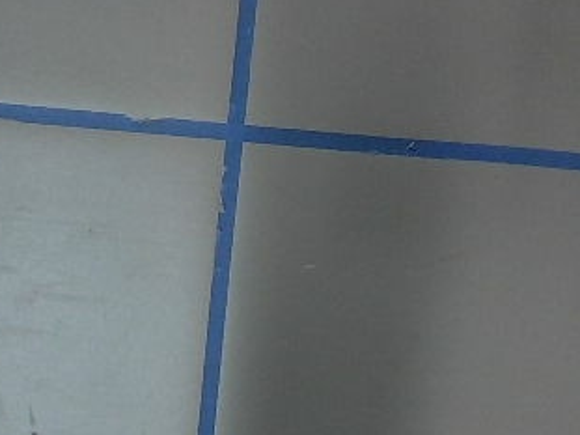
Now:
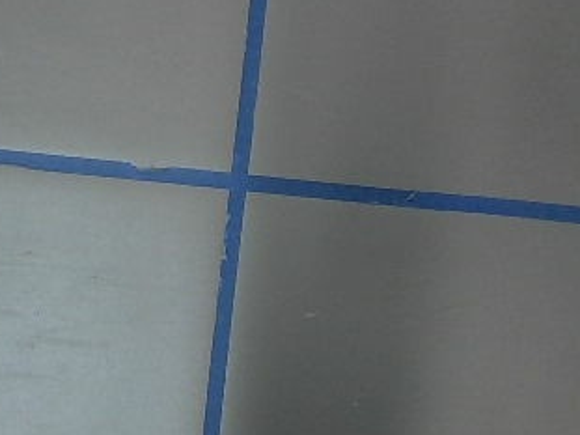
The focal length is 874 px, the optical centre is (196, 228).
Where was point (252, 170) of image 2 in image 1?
[249, 121]
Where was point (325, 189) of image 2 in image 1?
[323, 139]
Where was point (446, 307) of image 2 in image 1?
[447, 257]
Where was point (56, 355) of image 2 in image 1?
[54, 311]
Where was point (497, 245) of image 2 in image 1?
[498, 194]
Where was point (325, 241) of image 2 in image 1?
[324, 192]
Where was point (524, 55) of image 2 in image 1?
out of view
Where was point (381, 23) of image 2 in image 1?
out of view
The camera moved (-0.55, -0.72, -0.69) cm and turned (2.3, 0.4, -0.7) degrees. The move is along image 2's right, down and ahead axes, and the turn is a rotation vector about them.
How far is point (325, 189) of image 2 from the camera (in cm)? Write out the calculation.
Same point in image 1: (323, 139)
Lens distortion: small
Corrected for the turn = (323, 139) rotated by (-2.3, -0.4, 0.7) degrees = (317, 176)
Shift in y = 176 − 189 = -13 px
Pixels from centre = 176 − 228 = -52 px
Depth = (focal length × move down − pixels from centre × move ahead) ÷ shift = (874 × (-0.72) − (-52) × (-0.69)) ÷ (-13) = (-629.28 − 35.88) ÷ (-13) = -665.16 ÷ (-13) = 51.2 cm
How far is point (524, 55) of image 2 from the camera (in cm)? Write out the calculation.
Same point in image 1: out of view, so can't triangulate
Depth ≈ 49.0 cm
